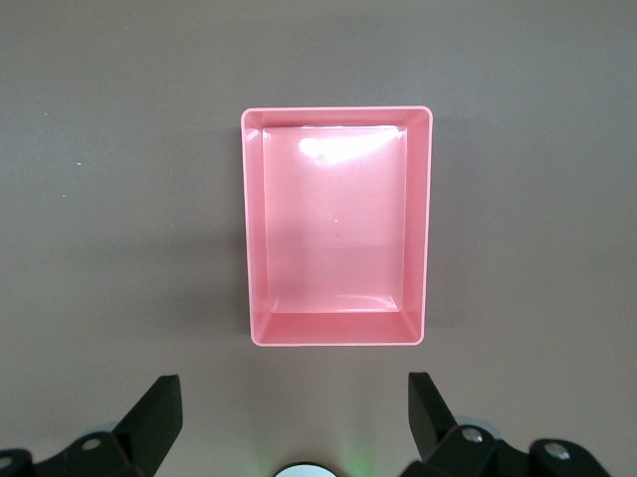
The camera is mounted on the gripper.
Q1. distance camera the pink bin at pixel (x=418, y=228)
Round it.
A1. 54 cm

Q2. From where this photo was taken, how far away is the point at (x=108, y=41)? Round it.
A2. 56 cm

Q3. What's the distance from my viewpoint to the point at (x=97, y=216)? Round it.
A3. 61 cm

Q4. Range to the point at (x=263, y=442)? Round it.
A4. 68 cm

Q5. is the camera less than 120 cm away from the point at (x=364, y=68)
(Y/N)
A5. Y

